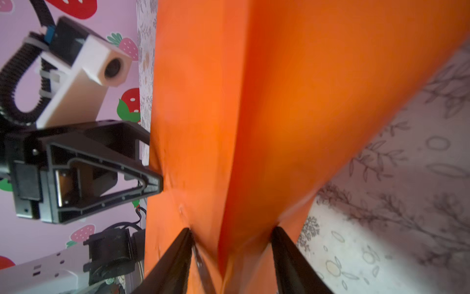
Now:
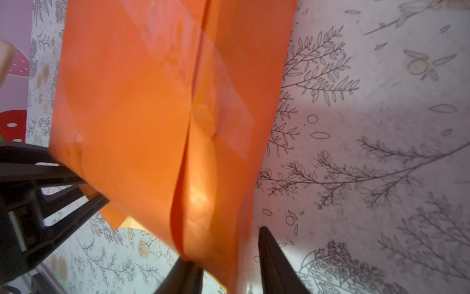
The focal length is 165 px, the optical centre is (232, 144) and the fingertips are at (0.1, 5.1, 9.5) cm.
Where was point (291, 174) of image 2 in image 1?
[381, 207]
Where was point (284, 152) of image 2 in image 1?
[376, 177]
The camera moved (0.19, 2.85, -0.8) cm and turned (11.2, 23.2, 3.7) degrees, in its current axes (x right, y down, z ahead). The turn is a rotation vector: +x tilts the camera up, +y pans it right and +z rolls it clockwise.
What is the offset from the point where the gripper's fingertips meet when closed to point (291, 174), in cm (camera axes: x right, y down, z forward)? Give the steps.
In image 1: (381, 207)
Lens distortion: small
With the camera's turn undone = (381, 207) rotated by (-11.2, -23.2, -3.7) degrees = (299, 221)
Shift in y = 221 − 174 = 47 px
Pixels from centre = 221 − 144 = 77 px
Depth = (focal length × move down − pixels from centre × move ahead) ÷ shift = (165 × 2.85 − 77 × (-0.8)) ÷ 47 = (470.25 − (-61.6)) ÷ 47 = 531.85 ÷ 47 = 11.3 cm
Right of the camera ≈ 4.1 cm
Down from the camera ≈ 1.9 cm
Offset = (right, down, depth) − fingertips = (4.1, 1.9, 11.3) − (0.1, 5.1, 9.5) = (4.0, -3.2, 1.8) cm
Would the fingertips close on that exact spot? no
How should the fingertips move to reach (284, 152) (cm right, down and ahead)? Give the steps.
In image 1: (376, 177)
Lens distortion: small
With the camera's turn undone = (376, 177) rotated by (-11.2, -23.2, -3.7) degrees = (291, 195)
Shift in y = 195 − 152 = 43 px
Pixels from centre = 195 − 144 = 51 px
Depth = (focal length × move down − pixels from centre × move ahead) ÷ shift = (165 × 2.85 − 51 × (-0.8)) ÷ 43 = (470.25 − (-40.8)) ÷ 43 = 511.05 ÷ 43 = 11.9 cm
Right of the camera = (x − centre x) × depth ÷ focal length = (284 − 232) × 11.9 ÷ 165 = 3.8 cm
Down from the camera = (y − centre y) × depth ÷ focal length = (152 − 144) × 11.9 ÷ 165 = 0.6 cm
Offset = (right, down, depth) − fingertips = (3.8, 0.6, 11.9) − (0.1, 5.1, 9.5) = (3.7, -4.5, 2.4) cm
Would the fingertips close on that exact spot? no
